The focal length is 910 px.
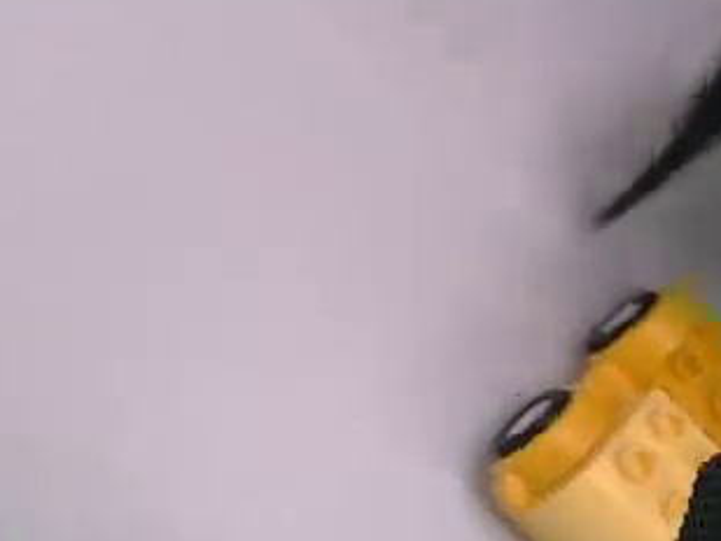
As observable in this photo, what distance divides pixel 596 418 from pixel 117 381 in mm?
133

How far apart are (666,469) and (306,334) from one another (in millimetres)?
104

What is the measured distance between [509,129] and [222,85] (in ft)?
0.34

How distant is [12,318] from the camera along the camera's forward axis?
0.25m

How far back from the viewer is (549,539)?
0.857ft

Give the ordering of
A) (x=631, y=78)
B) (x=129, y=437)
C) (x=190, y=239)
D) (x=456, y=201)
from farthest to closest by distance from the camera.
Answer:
1. (x=631, y=78)
2. (x=456, y=201)
3. (x=190, y=239)
4. (x=129, y=437)

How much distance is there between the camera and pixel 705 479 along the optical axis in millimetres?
99

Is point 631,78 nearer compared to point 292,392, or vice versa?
point 292,392

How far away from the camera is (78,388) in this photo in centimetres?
25.2

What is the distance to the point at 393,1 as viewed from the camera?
0.33 meters

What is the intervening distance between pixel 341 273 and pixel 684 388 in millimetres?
106

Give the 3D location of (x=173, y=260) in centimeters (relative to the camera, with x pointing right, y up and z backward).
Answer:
(-5.7, 0.3, -27.3)

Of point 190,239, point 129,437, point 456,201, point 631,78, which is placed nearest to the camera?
point 129,437

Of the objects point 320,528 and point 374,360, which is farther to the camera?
point 374,360

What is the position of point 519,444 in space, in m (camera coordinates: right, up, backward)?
(0.043, -0.048, -0.267)

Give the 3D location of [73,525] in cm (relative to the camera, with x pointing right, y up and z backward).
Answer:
(-7.6, -6.8, -24.1)

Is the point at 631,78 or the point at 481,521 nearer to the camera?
the point at 481,521

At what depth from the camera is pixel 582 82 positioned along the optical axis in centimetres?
34.7

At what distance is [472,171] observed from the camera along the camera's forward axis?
0.32m

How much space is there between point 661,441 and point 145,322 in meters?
0.14

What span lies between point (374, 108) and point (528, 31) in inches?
2.99

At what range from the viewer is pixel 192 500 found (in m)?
0.25

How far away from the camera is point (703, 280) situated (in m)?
0.33
